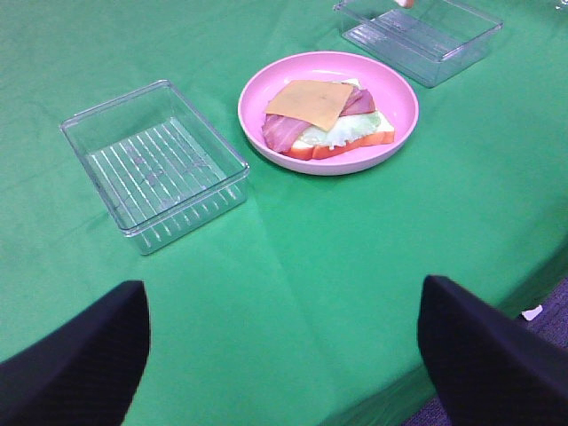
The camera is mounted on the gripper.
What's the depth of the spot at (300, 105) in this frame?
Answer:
I'd say 507 mm.
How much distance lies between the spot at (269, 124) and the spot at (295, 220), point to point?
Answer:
Approximately 127 mm.
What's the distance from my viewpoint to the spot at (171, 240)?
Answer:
It's about 429 mm away.
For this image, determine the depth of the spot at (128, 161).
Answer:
The depth is 505 mm.
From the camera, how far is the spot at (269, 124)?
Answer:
The camera is 505 mm from the spot at (269, 124).
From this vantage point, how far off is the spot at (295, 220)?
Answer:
About 443 mm.
